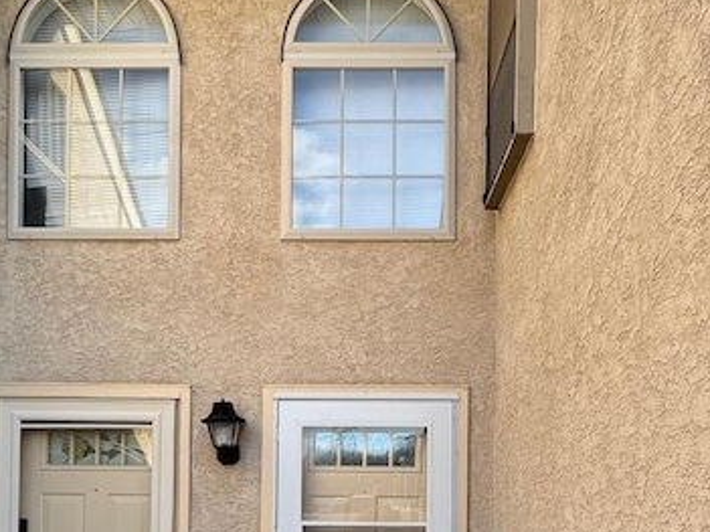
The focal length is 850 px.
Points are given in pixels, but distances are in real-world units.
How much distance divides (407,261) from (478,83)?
3.01ft

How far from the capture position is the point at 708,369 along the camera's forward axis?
1307mm

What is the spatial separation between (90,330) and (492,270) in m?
1.93

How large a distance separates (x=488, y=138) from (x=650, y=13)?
2.30m

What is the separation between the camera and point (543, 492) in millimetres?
2648

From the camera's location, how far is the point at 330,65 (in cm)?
418

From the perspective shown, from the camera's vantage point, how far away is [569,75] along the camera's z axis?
7.83 feet

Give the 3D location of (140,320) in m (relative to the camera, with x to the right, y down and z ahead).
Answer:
(-1.01, 0.26, 3.99)

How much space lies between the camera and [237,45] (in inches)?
163

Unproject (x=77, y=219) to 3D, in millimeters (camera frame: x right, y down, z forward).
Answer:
(-1347, -221, 4146)

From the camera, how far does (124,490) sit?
3.99 metres

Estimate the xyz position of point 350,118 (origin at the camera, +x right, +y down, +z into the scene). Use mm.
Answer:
(-20, -716, 4214)

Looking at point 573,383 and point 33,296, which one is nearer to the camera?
point 573,383

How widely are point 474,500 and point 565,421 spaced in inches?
66.1

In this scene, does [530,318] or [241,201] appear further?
[241,201]

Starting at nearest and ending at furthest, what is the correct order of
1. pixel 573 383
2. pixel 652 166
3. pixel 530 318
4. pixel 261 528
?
pixel 652 166 < pixel 573 383 < pixel 530 318 < pixel 261 528

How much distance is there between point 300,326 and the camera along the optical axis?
158 inches

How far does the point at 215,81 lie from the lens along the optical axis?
13.6ft

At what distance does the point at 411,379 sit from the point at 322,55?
161cm

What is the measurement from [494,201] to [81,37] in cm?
218

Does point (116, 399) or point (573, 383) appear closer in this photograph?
point (573, 383)

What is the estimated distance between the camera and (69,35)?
426 cm

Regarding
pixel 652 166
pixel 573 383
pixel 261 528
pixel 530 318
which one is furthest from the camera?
pixel 261 528
